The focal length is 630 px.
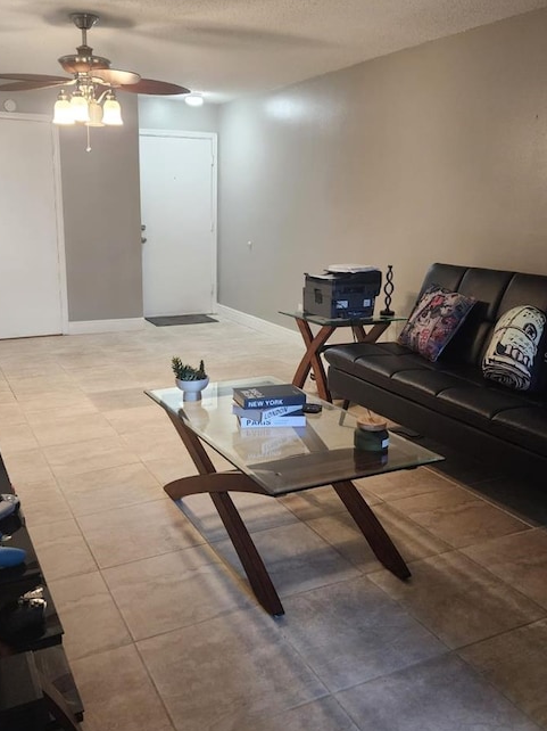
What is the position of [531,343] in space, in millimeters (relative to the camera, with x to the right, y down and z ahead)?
(1155, -101, 2883)

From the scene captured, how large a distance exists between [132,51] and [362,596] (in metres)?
3.88

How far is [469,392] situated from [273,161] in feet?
12.0

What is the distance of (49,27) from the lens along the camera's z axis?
367cm

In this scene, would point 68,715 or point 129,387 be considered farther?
point 129,387

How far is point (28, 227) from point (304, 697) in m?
5.08

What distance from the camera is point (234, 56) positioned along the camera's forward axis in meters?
4.45

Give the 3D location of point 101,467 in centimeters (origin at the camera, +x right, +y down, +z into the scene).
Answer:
(-85, 50, 306)

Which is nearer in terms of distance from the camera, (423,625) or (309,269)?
(423,625)

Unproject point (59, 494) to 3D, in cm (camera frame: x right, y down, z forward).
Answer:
(-95, 57, 275)

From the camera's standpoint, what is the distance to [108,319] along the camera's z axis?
6194mm

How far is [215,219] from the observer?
6.95m

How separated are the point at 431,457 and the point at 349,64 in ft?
11.7

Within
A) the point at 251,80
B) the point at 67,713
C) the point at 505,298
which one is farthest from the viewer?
the point at 251,80

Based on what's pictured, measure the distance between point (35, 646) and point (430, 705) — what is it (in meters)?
1.03

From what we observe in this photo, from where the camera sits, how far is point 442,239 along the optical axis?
410 centimetres

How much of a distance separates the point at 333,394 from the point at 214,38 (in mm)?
2383

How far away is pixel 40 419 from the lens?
366 cm

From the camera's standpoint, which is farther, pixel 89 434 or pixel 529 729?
pixel 89 434

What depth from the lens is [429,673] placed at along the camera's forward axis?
1.79m

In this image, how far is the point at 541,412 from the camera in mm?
2637

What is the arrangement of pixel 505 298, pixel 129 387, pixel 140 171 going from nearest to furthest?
pixel 505 298 → pixel 129 387 → pixel 140 171

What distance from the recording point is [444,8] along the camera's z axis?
3.34 m
